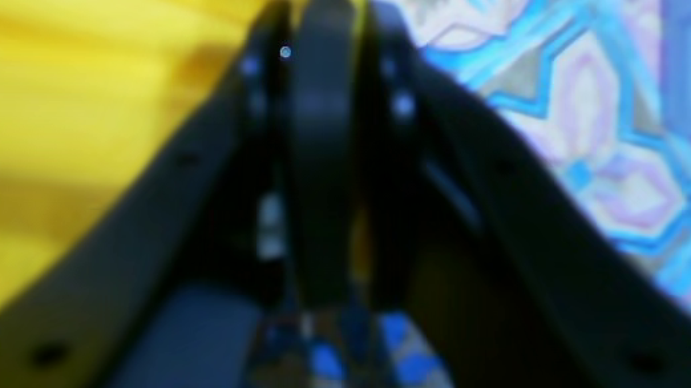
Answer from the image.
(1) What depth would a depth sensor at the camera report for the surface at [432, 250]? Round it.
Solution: 9 cm.
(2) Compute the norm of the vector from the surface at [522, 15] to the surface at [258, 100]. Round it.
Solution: 15 cm.
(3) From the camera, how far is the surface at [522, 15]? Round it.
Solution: 22 cm.
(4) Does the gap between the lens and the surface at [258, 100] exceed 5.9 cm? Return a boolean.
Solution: True
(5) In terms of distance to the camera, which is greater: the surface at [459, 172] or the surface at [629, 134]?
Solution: The surface at [629, 134].
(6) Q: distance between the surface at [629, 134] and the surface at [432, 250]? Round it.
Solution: 16 cm.
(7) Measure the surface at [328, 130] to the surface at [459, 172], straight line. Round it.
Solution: 2 cm.
